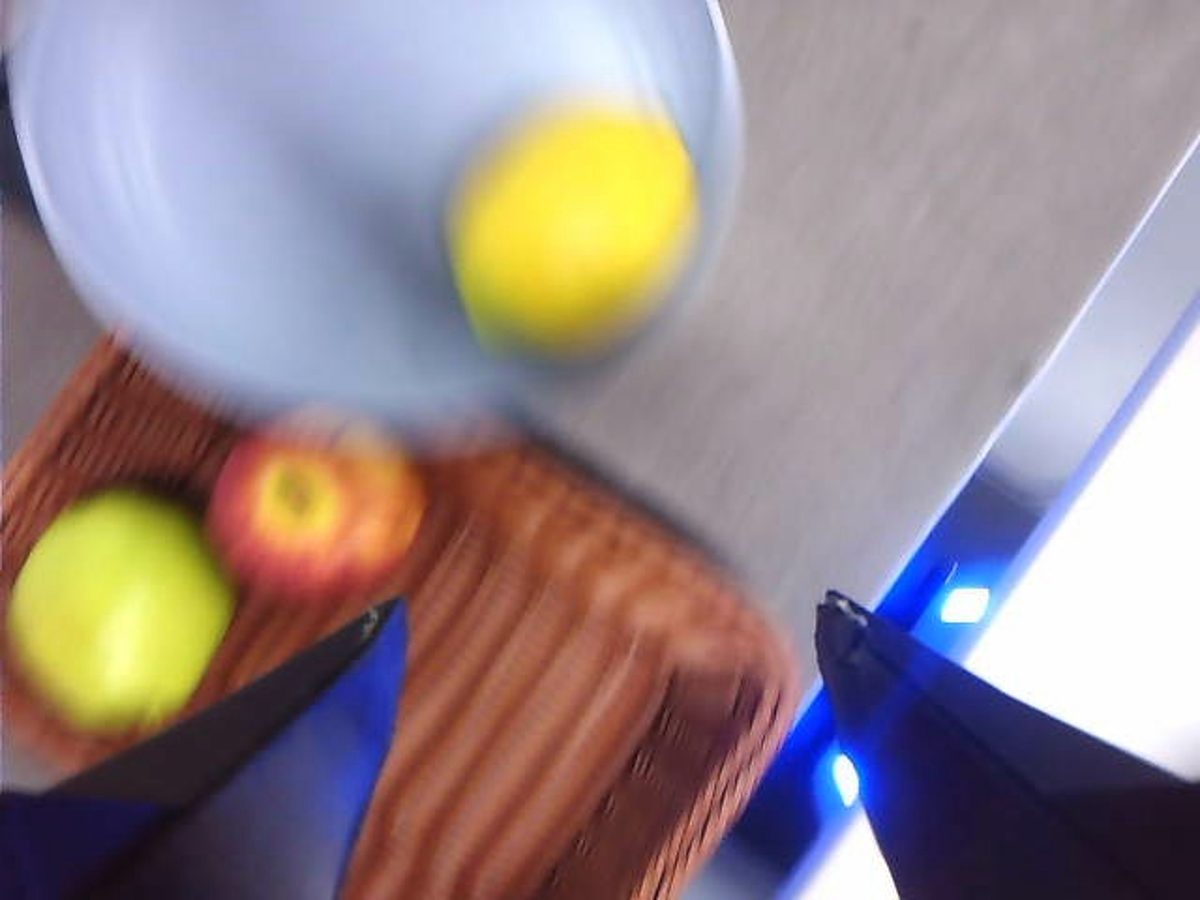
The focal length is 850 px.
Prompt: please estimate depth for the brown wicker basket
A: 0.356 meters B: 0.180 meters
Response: A

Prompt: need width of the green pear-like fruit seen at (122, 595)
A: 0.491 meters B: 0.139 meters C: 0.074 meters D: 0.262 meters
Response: C

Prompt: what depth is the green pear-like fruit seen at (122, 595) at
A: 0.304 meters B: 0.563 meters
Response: A

